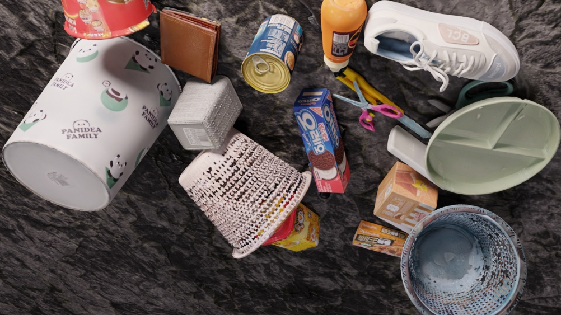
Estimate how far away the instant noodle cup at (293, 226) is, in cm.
117.1
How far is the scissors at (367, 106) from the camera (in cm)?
89.6
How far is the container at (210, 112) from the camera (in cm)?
94.0
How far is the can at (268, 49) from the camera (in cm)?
80.3
